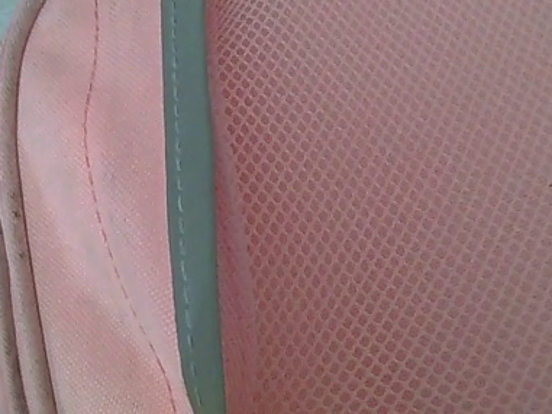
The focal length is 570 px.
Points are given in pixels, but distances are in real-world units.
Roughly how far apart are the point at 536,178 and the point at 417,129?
0.087 feet

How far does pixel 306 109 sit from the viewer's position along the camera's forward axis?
0.424ft

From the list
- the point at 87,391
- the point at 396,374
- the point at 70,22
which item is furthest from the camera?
the point at 70,22

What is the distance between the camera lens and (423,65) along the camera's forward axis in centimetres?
12.9

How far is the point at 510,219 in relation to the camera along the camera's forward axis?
121 millimetres

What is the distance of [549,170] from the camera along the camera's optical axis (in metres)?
0.123

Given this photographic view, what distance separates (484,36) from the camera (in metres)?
0.129

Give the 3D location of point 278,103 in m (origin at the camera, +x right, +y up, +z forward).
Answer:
(0.000, 0.023, 0.130)

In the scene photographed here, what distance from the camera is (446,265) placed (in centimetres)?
11.8

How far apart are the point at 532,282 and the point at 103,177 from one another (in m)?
0.102

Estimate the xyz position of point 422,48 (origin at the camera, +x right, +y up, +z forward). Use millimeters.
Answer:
(32, 35, 130)

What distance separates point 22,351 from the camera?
141 mm

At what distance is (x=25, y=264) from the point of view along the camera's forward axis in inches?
5.90

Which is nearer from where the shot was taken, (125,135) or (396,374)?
(396,374)

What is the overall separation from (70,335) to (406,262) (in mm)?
85

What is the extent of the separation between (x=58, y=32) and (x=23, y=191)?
0.152 feet

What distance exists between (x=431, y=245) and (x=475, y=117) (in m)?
0.030

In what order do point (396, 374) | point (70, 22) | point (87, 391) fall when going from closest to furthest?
point (396, 374) < point (87, 391) < point (70, 22)

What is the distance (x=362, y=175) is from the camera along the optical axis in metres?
0.123

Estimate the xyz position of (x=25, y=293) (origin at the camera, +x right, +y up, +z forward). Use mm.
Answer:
(-67, -23, 146)

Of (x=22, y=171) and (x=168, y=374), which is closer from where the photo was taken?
(x=168, y=374)

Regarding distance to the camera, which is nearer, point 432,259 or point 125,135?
point 432,259

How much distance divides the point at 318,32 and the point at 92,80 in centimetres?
6.1
